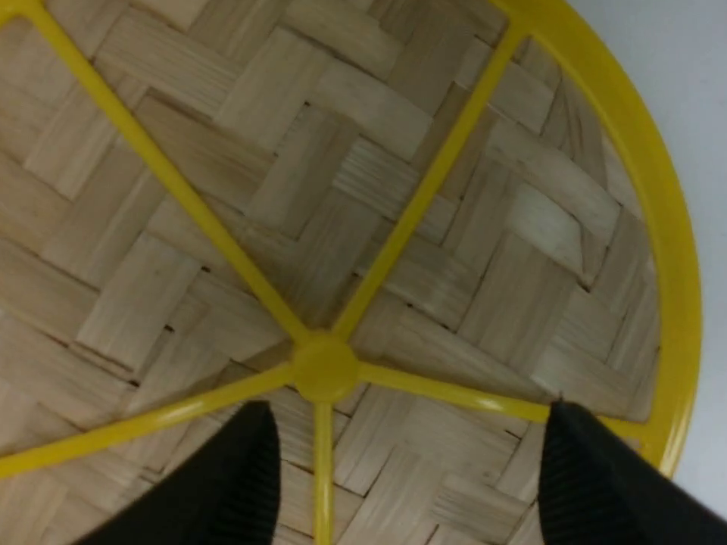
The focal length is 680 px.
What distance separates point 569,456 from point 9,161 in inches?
4.94

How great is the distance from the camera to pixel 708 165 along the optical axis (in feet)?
0.675

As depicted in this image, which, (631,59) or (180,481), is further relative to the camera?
(631,59)

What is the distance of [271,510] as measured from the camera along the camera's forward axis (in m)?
0.108

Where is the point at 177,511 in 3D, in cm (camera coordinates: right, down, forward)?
(-2.2, 2.8, 8.1)

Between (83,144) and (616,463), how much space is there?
0.123 metres

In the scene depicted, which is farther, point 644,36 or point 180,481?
point 644,36

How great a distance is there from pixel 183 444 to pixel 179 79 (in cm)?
8.1

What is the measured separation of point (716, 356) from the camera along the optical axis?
209 millimetres

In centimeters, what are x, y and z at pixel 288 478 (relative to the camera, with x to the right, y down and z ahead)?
(-1.7, 4.7, 15.7)

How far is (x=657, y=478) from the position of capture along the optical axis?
0.087 meters

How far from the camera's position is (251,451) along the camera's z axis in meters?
0.096

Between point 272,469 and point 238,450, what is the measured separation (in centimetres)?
1.4

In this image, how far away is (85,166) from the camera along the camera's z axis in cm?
15.0

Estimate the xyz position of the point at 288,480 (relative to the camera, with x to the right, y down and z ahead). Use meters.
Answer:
(-0.017, 0.047, 0.157)

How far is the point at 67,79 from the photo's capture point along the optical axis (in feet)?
0.493

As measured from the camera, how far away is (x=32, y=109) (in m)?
0.149

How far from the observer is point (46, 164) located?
0.489 ft
